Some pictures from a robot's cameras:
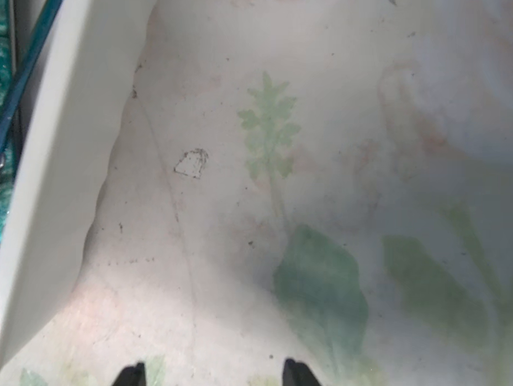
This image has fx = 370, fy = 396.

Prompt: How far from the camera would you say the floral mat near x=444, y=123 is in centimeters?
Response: 13.8

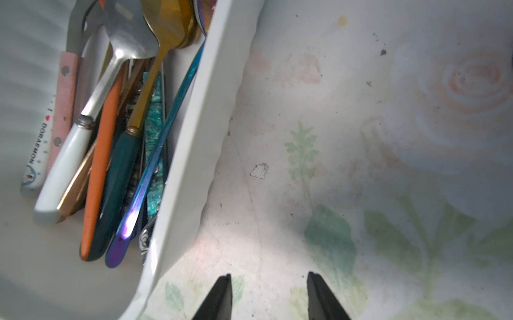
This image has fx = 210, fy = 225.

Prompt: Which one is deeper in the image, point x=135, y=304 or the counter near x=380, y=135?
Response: counter near x=380, y=135

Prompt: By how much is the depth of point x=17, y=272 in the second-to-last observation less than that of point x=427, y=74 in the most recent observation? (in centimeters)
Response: 5.2

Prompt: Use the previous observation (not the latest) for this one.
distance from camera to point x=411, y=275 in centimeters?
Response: 14.2

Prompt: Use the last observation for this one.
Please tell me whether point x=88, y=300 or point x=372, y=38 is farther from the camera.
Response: point x=372, y=38

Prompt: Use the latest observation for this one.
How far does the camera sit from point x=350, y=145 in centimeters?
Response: 13.2

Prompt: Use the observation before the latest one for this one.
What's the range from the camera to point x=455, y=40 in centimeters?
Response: 13.6

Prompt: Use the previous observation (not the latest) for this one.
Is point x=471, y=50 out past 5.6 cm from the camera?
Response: Yes.

